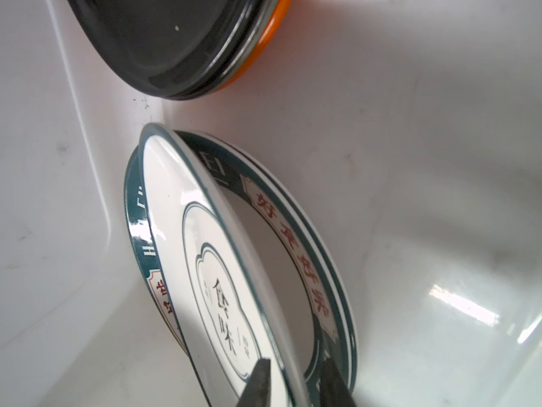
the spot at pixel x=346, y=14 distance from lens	9 centimeters
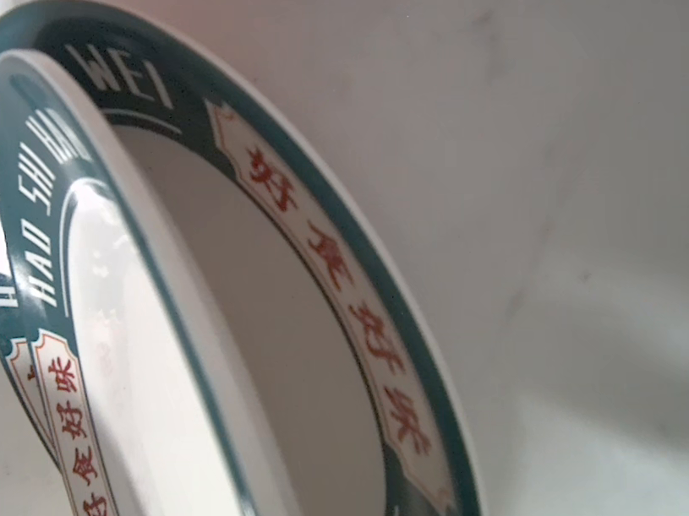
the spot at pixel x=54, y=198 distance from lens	13 centimeters
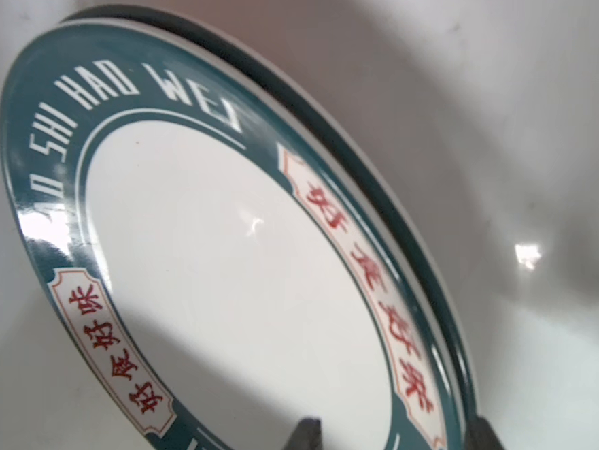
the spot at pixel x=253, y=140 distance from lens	11 centimeters
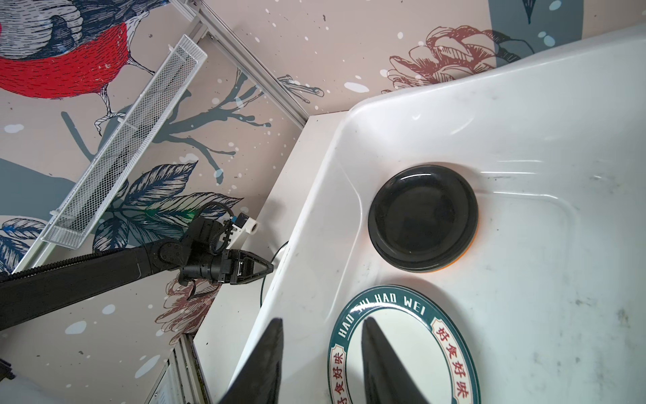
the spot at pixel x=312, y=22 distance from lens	45 centimeters
